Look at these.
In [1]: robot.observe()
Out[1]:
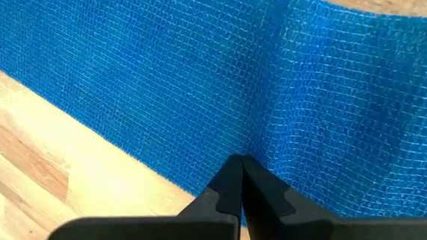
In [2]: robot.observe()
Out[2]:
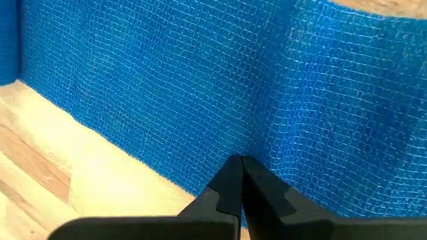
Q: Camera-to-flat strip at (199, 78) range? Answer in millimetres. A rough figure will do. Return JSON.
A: {"answer_mm": 109}
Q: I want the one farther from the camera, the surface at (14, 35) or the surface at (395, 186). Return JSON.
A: {"answer": "surface at (14, 35)"}
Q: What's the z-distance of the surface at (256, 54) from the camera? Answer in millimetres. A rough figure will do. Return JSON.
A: {"answer_mm": 96}
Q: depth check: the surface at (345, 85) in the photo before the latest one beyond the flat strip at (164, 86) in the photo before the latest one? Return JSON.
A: {"answer": false}
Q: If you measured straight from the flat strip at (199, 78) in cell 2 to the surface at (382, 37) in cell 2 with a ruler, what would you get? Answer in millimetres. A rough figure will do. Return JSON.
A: {"answer_mm": 70}
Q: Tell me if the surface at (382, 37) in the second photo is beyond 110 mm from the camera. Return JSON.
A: {"answer": false}
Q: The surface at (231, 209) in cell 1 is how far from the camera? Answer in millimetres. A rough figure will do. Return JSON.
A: {"answer_mm": 61}
